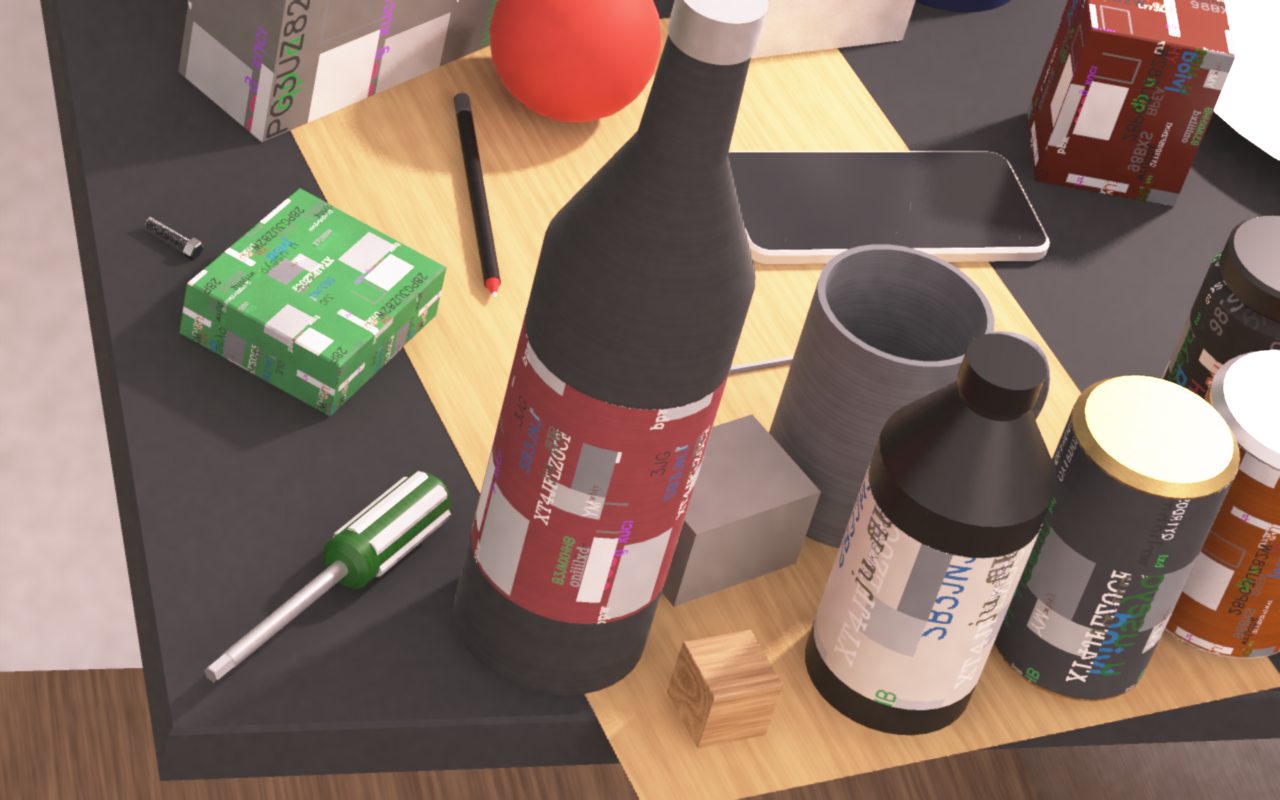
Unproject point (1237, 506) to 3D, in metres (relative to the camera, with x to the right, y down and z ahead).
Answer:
(0.234, 0.042, 1.270)

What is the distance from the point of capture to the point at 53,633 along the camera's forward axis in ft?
7.594

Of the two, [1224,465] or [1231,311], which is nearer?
[1224,465]

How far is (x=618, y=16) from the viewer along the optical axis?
57.06 inches

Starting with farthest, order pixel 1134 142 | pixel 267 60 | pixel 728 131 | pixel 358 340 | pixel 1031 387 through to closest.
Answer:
pixel 1134 142, pixel 267 60, pixel 358 340, pixel 1031 387, pixel 728 131

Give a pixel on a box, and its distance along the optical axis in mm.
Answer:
(1129, 95), 1501 mm

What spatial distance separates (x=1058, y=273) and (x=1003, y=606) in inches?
11.93

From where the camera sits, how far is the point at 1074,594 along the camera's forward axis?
1248mm

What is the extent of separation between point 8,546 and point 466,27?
86.8cm

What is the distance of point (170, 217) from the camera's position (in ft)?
4.552

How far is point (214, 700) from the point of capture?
1194mm

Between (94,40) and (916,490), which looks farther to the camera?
(94,40)

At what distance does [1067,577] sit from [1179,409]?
77 millimetres

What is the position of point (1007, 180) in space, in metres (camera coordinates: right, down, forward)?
(0.172, -0.103, 1.518)

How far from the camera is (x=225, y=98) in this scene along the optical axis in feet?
4.735

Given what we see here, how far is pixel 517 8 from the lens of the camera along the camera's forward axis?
1.454 m

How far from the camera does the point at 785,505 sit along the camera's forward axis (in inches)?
50.22

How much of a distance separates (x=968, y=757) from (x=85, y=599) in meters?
0.676
